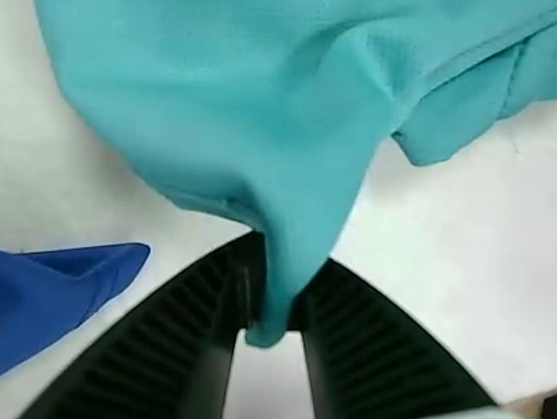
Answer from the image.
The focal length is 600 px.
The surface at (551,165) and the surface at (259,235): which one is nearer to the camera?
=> The surface at (259,235)
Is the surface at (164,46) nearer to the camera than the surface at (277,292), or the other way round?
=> The surface at (277,292)
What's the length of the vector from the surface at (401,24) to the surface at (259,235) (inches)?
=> 2.4 in
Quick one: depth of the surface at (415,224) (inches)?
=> 7.0 in
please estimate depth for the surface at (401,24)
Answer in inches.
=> 5.6 in
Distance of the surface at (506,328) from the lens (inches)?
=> 7.5 in
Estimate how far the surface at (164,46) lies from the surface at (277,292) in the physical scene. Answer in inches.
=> 2.7 in
